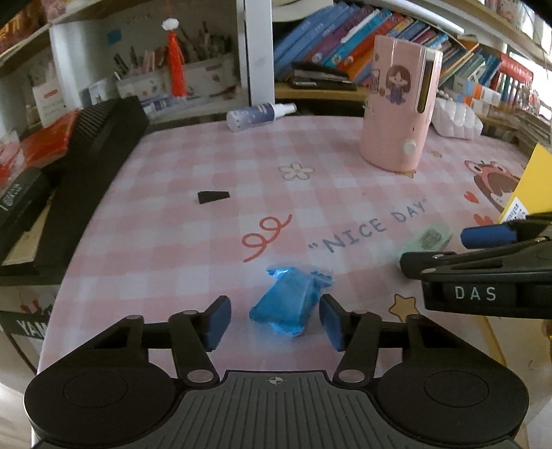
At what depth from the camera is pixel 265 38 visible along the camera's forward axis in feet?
1.02

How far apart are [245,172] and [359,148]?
0.507 feet

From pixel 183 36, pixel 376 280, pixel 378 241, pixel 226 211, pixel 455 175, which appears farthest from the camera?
pixel 183 36

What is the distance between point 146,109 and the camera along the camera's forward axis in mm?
425

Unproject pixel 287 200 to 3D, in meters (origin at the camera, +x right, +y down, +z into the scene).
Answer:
(0.010, -0.037, 0.250)

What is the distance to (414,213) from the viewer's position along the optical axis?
0.24 meters

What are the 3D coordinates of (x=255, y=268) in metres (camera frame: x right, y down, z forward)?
(-0.017, 0.023, 0.196)

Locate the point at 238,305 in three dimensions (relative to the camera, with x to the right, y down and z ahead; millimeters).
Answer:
(-27, 46, 174)

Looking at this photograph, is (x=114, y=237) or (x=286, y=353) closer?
(x=286, y=353)

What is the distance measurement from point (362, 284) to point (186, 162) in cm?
25.6

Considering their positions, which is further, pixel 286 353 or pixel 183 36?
pixel 183 36

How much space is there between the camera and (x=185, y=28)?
17.25 inches

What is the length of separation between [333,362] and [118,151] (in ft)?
1.24

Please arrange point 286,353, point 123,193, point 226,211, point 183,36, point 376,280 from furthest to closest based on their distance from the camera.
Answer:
point 183,36 > point 123,193 > point 226,211 > point 376,280 > point 286,353

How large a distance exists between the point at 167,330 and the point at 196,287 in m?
0.10

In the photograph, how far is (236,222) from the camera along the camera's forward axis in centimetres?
23.0

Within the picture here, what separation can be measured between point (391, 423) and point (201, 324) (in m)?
0.08

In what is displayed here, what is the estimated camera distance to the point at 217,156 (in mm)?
314

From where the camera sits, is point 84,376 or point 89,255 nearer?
point 84,376

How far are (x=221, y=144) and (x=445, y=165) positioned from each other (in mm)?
331

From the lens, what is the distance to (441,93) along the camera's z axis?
16.81 inches

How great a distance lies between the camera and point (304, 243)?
0.697 feet

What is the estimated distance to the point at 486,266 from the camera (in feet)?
0.29
